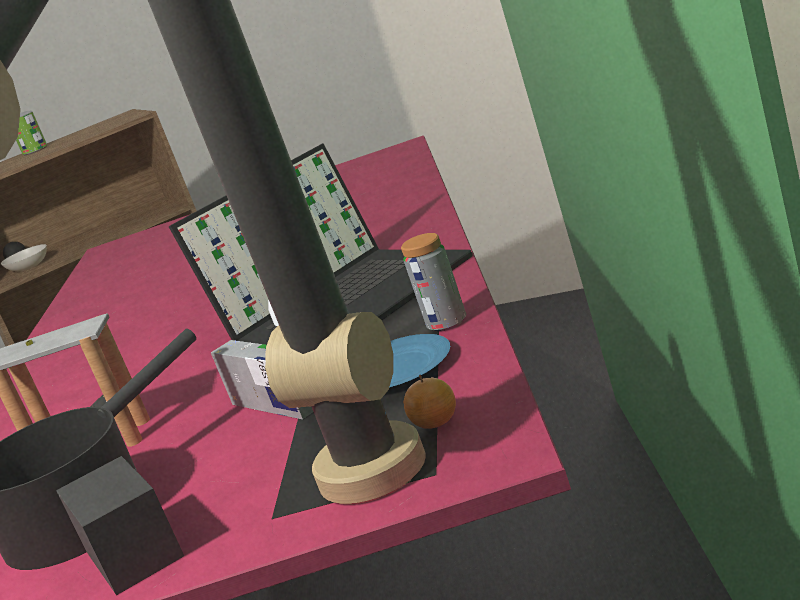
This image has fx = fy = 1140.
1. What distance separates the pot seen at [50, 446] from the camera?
I'd estimate 154 centimeters.
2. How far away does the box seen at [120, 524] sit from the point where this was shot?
That's 126 centimeters.
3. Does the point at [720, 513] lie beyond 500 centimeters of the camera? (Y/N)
N
